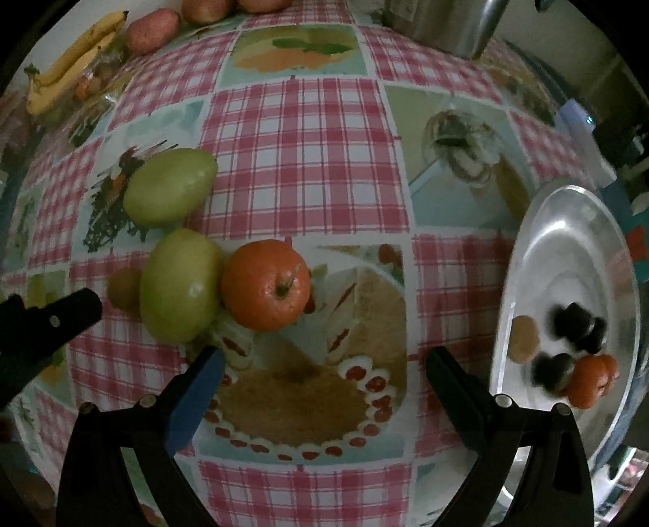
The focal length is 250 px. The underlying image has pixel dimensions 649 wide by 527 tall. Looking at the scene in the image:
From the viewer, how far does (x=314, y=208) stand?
12.3 centimetres

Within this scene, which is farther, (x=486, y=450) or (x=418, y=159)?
(x=418, y=159)

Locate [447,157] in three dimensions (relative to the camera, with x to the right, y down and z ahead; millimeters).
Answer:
(77, -76, 128)

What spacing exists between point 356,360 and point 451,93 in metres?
0.207

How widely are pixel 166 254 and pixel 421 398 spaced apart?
13.6 cm

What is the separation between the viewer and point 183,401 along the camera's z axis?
68 mm

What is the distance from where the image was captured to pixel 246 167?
12.7cm

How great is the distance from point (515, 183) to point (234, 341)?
20.4 centimetres

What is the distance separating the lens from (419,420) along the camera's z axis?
108 millimetres

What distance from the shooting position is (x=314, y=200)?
0.124m

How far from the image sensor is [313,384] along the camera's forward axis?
112mm

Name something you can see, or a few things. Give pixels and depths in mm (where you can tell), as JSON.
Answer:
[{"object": "steel kettle", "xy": [441, 22]}, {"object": "green apple", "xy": [180, 283], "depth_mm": 85}, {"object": "metal plate", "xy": [568, 226]}, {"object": "orange-red apple", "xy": [266, 283], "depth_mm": 89}, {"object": "small brown fruit", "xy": [123, 285], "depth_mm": 97}]

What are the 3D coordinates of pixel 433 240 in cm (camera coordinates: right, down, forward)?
(5.8, -2.0, 12.1)

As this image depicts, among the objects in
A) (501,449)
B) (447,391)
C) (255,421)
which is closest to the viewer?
(501,449)

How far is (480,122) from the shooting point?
134 millimetres

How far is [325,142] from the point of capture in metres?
0.129

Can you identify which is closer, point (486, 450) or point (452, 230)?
point (486, 450)

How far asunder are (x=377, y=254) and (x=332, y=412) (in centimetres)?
8.1
